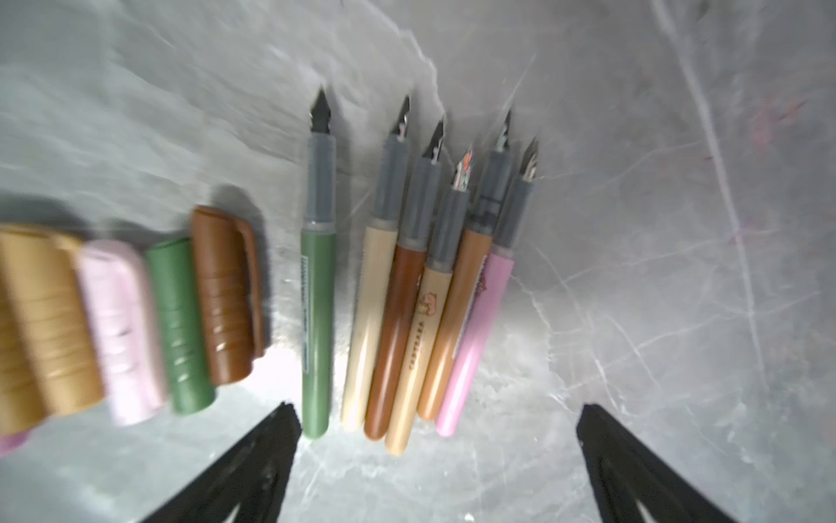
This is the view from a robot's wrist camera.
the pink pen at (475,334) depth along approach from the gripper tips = 3 cm.
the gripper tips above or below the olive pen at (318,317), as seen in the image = Below.
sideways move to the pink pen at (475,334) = 2 cm to the right.
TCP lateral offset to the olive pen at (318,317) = 4 cm to the left.
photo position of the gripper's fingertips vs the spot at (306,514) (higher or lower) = Higher.
